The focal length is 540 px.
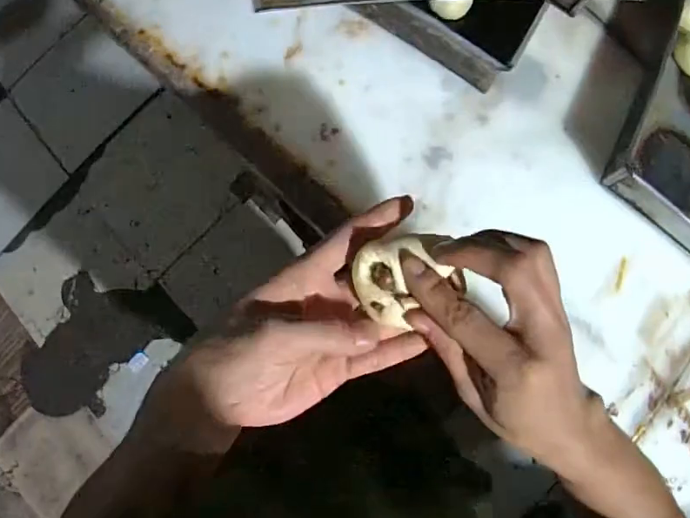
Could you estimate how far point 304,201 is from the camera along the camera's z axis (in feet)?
1.63

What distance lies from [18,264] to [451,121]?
4.324ft

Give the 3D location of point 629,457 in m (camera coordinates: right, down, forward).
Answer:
(0.187, 0.132, 0.302)

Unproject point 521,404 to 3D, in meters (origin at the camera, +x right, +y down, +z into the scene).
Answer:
(0.084, 0.069, 0.240)

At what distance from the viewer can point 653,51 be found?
0.52 metres

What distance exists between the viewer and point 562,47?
510 millimetres

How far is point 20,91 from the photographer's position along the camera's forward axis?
4.432 ft

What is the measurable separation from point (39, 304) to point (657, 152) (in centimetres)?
144.4

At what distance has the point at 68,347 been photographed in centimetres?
132.6

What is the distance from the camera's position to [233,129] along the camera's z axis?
19.23 inches

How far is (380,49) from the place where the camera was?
49.6 cm

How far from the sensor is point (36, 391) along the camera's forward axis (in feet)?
4.28

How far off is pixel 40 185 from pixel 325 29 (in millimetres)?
1170

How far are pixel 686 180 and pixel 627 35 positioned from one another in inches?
6.88

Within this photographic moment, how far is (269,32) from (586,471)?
0.46m

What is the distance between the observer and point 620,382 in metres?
0.48

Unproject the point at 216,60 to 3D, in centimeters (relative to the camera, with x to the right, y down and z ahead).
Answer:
(-12.0, -18.8, 47.9)
